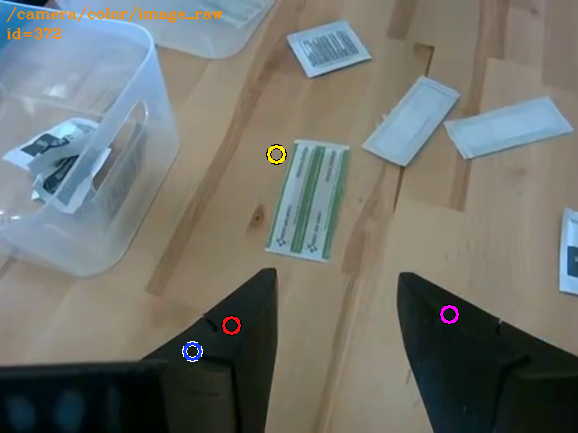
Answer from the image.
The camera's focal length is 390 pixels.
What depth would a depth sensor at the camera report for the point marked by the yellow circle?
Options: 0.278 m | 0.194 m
0.278 m
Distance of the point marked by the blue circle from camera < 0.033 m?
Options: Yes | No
No
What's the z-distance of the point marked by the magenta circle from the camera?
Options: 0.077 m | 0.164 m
0.077 m
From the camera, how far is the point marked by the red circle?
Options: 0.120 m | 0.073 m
0.073 m
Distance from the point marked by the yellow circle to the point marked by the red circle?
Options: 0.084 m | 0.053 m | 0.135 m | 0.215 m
0.215 m
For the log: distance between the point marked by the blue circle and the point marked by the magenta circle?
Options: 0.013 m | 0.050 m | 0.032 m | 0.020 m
0.050 m
